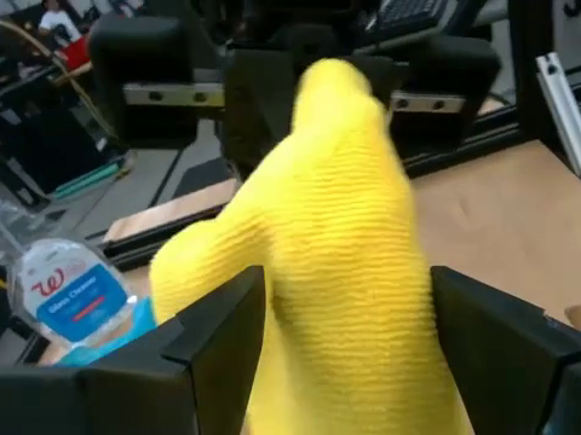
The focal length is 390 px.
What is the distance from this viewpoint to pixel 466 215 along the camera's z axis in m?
0.434

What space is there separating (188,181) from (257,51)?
292.7cm

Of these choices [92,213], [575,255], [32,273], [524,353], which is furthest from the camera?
[92,213]

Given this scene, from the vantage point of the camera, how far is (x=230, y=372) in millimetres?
75

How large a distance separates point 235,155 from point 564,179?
0.389 metres

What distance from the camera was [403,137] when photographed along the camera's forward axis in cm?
22.2

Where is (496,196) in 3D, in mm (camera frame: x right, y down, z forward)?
(237, -24, 434)

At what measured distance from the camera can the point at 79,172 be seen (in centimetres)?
399.2

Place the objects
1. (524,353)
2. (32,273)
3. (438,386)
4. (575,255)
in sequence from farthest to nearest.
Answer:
(32,273) → (575,255) → (438,386) → (524,353)

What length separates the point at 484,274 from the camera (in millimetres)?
366

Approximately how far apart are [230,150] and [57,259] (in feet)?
1.276

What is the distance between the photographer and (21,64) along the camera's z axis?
12.525ft

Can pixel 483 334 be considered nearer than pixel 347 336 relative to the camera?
Yes

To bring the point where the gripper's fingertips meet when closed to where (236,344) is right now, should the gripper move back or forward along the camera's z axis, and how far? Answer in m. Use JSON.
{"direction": "back", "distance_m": 0.031}

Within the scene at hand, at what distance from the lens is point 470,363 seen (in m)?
0.084

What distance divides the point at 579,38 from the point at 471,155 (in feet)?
8.252

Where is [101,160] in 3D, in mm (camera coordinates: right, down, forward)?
(-1858, -567, 3977)

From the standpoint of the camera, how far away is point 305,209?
0.109m

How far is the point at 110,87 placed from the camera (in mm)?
187

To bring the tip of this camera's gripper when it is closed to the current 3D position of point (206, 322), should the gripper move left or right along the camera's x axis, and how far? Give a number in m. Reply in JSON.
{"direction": "left", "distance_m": 0.032}

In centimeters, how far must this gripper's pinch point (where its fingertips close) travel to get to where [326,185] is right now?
3.0

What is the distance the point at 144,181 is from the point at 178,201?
2.850 metres

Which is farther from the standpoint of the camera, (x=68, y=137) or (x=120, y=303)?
(x=68, y=137)

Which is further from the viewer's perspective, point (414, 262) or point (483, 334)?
point (414, 262)

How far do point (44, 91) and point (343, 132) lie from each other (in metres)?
4.494

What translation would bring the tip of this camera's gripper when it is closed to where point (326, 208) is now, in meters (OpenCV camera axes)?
(-0.007, -0.023, 0.000)

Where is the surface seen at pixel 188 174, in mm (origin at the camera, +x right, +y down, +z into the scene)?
(-787, -334, 3103)
